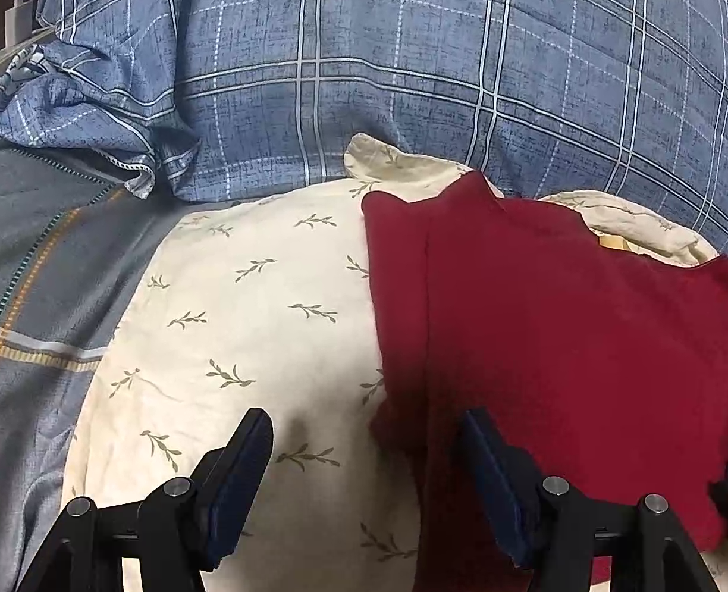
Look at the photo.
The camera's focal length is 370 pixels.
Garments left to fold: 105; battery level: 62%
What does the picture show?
Black gripper fingers are in front of a dark red cloth and a cream leaf-print fabric, with blue plaid and grey striped fabric around them.
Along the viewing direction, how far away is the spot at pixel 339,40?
23.6 cm
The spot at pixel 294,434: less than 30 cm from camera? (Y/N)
Y
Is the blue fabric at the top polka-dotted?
No, the blue fabric has a plaid pattern of pale lines.
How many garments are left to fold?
105 garments
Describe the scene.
Several fabrics are spread out and overlapping, with a dark red cloth lying over a cream one printed with small leafy sprigs. Blue plaid fabric lies behind them, and grey fabric with coloured stripes is on the left. Black gripper fingers reach in from the bottom edge.
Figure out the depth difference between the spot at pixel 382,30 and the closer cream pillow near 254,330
5.5 cm
